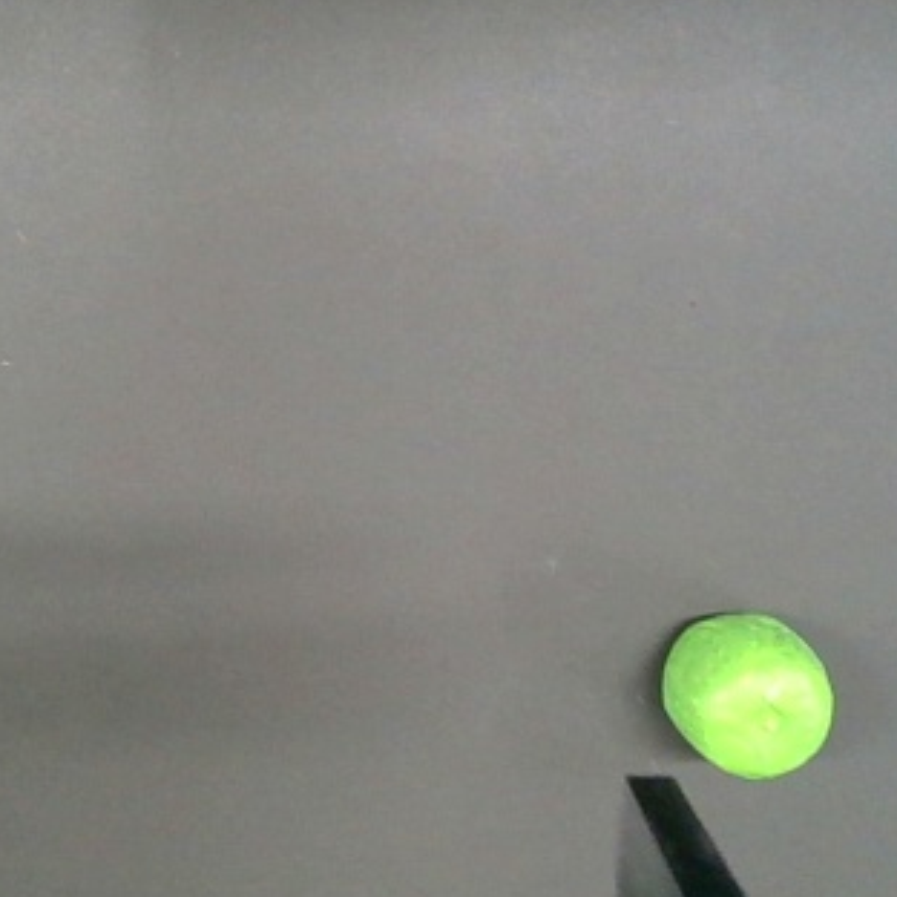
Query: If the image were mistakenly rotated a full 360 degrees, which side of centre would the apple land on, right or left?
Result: right
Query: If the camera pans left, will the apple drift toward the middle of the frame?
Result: no
